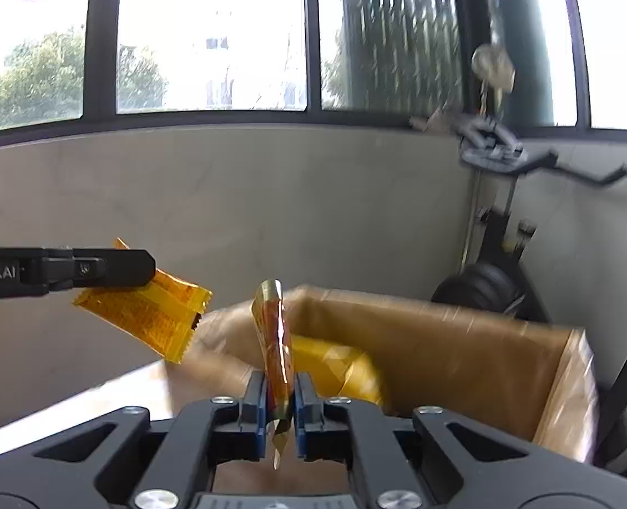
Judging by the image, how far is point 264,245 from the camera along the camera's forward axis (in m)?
1.295

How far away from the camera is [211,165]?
119.0 cm

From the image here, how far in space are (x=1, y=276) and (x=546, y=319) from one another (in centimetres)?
116.3

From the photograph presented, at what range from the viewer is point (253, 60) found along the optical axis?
4.376 feet

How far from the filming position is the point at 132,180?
1116 mm

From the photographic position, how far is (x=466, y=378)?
0.355m

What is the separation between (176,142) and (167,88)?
27.0 centimetres

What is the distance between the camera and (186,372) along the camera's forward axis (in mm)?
276

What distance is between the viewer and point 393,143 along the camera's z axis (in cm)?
139.3

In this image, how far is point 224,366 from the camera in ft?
0.856

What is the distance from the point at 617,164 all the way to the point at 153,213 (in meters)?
1.383

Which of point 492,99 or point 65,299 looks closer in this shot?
point 65,299

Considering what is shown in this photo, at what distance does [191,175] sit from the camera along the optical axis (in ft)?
3.858

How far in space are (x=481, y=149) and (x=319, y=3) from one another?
83.3cm

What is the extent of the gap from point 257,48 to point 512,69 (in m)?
0.963

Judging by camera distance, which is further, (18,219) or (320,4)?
(320,4)

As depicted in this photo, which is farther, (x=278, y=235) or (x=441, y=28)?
(x=441, y=28)

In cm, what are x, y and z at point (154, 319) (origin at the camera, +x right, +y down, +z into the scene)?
(-7.0, 2.8, 17.3)

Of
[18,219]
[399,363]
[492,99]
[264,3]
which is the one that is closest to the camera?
[399,363]

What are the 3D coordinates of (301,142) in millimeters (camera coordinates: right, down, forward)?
(-34, -352, 1278)

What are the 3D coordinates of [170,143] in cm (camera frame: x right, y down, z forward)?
(-41.2, -32.9, 113.7)

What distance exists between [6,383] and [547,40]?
2.301 m

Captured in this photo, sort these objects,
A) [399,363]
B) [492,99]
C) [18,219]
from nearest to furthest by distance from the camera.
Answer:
[399,363]
[18,219]
[492,99]
